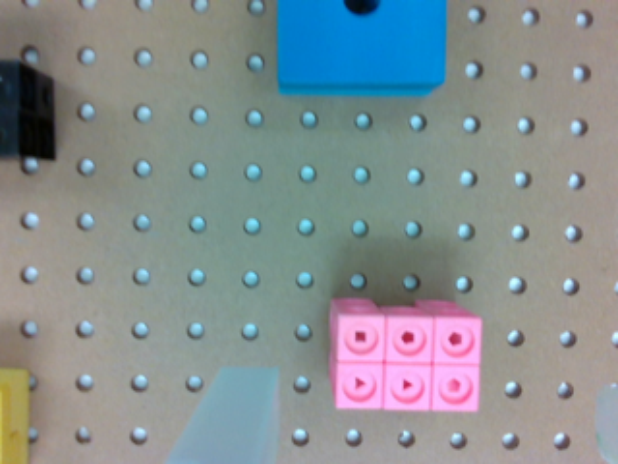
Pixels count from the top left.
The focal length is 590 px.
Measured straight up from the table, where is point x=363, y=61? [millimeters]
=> 30 millimetres.
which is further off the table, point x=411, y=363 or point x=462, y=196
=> Point x=411, y=363.
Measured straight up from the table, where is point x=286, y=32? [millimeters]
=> 30 millimetres.
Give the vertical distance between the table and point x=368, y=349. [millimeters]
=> 40 millimetres.
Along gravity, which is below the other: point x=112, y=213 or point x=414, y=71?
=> Point x=112, y=213.
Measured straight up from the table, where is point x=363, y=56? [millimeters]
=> 30 millimetres.
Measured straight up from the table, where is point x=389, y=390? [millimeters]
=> 41 millimetres.
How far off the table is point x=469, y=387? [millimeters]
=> 40 millimetres.
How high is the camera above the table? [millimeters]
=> 278 millimetres.
